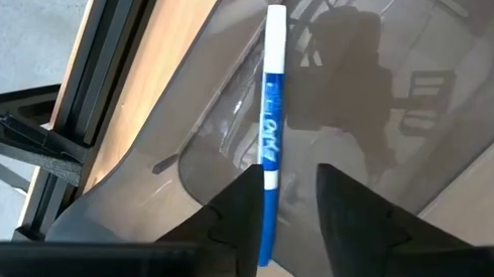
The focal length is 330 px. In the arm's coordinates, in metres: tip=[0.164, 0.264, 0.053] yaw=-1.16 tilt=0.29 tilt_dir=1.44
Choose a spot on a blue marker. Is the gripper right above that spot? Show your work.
Blue marker: pixel (270, 127)
Spot straight below the gripper: (313, 133)
Offset right in the image ≈ -0.020 m
Offset up in the image ≈ 0.006 m
Image right, in the arm's axes = (cos(yaw), sin(yaw)) = (cos(-1.16), sin(-1.16)) = (0.399, -0.917)
Image up, in the arm's axes = (-sin(yaw), cos(yaw)) = (0.917, 0.399)
Move = offset right × image right + offset up × image up = -0.020 × (0.399, -0.917) + 0.006 × (0.917, 0.399) = (-0.002, 0.021) m
New position = tip + move = (0.164, 0.264) + (-0.002, 0.021) = (0.162, 0.285) m
Distance to move = √((-0.002)² + 0.021²) = 0.021 m
Lined up (within 0.02 m)? 0.021 ≥ 0.02, so no
